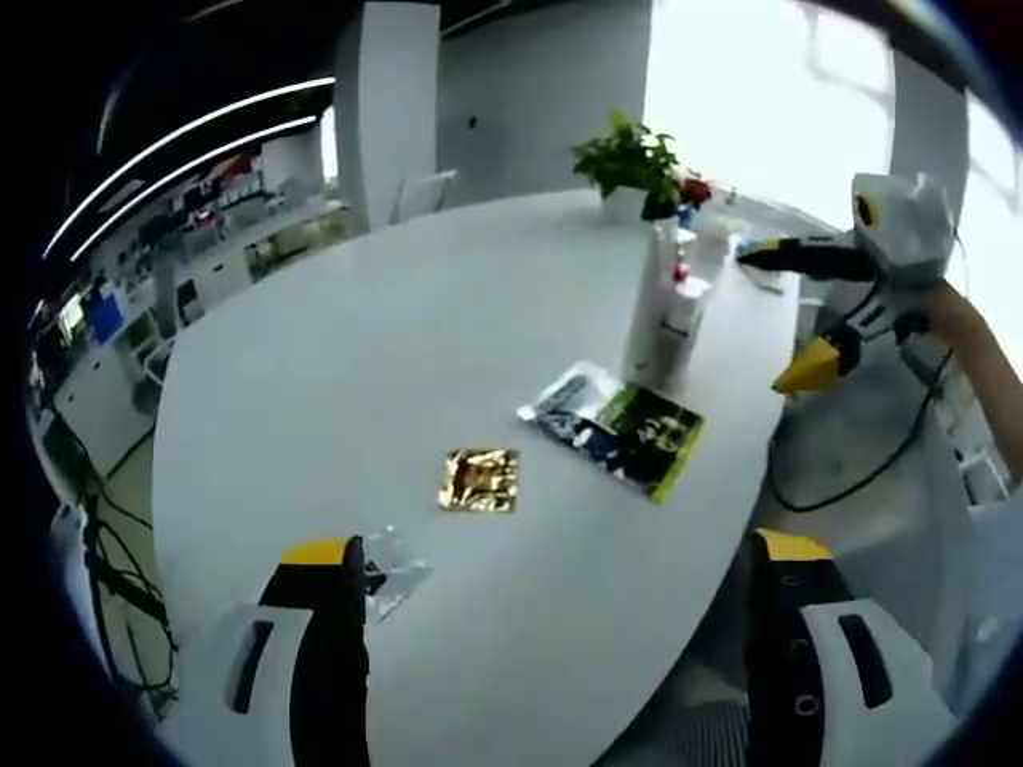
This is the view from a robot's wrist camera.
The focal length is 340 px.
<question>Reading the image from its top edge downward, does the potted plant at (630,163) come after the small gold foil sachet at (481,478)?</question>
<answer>No.</answer>
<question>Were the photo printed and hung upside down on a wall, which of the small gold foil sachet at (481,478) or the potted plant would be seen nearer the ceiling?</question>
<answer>The small gold foil sachet.</answer>
